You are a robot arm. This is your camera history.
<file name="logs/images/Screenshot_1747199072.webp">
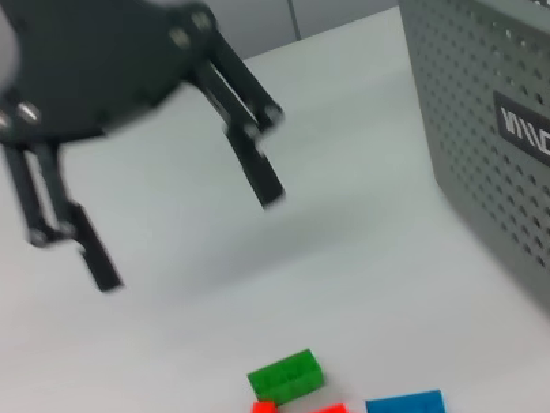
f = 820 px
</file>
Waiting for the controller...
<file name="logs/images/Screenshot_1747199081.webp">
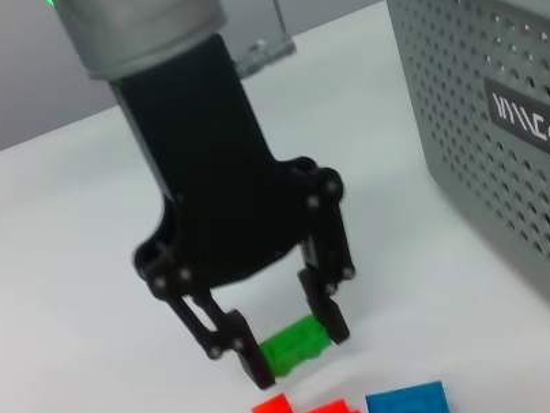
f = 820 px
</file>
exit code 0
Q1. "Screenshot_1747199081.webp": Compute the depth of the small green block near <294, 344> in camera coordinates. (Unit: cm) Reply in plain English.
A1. Estimated at 35.6 cm.

